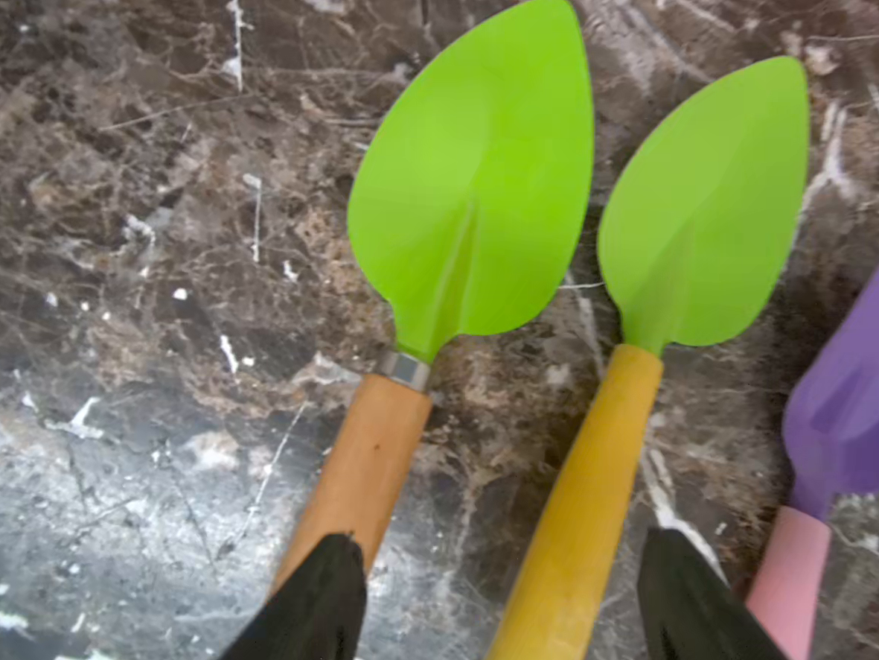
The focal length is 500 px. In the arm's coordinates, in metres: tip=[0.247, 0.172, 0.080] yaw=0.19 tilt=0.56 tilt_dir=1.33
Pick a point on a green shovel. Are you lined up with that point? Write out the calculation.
Green shovel: at (472, 179)
Where the gripper would land: (450, 445)
Gap right in the picture: about 0.004 m
Gap up in the picture: about 0.081 m
Picture right, in the arm's axes = (cos(yaw), sin(yaw)) = (cos(0.19), sin(0.19)) = (0.982, 0.189)
Picture up, in the arm's axes = (-sin(yaw), cos(yaw)) = (-0.189, 0.982)
Move = gap right * picture right + gap up * picture up = 0.004 * (0.982, 0.189) + 0.081 * (-0.189, 0.982) = (-0.011, 0.080) m
New position = tip + move = (0.247, 0.172) + (-0.011, 0.080) = (0.236, 0.252) m
Length of the move = sqrt((-0.011)^2 + 0.080^2) = 0.081 m
Lined up (within 0.02 m)? 0.081 >= 0.02, so no
